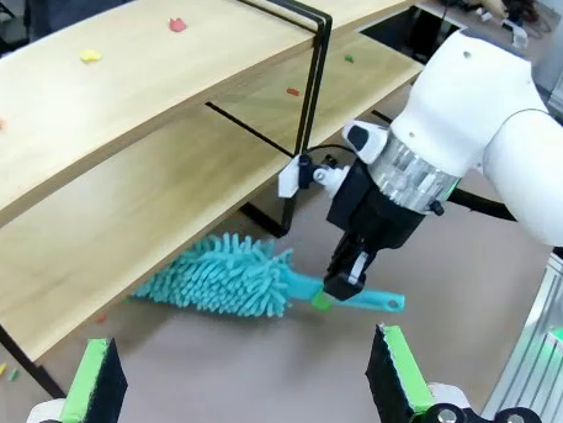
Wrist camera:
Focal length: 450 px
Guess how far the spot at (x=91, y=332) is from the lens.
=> I'd say 21.6 inches.
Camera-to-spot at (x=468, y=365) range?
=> Approximately 23.2 inches.
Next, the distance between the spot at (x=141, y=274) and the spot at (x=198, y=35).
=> That's roughly 9.8 inches.
